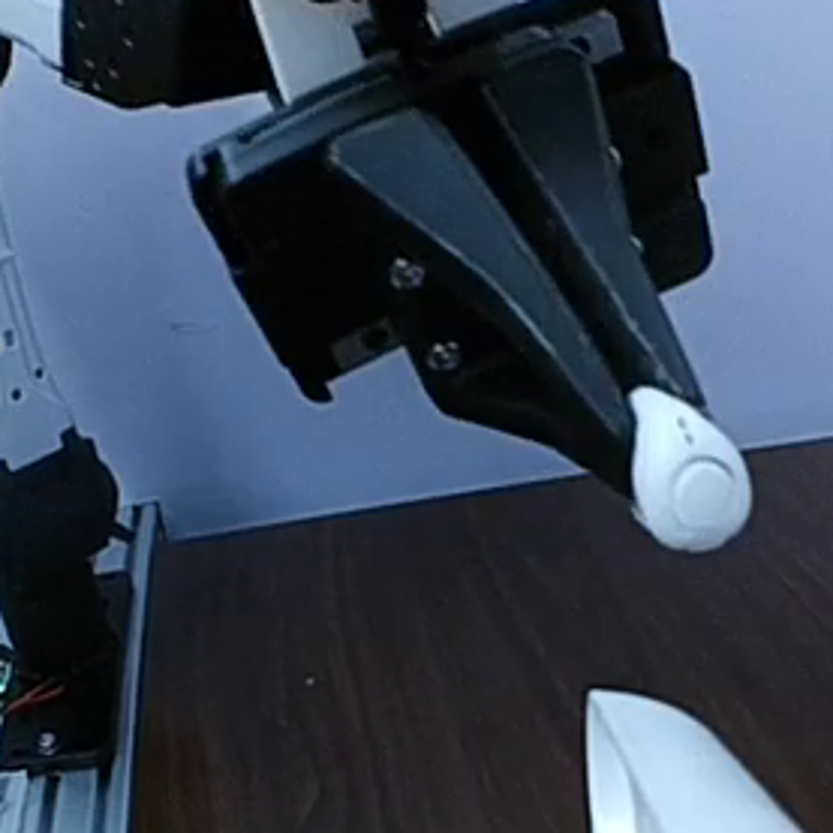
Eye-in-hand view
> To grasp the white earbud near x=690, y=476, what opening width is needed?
1.6 centimetres.
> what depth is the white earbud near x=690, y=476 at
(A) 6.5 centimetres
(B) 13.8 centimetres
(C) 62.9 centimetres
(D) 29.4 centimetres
B
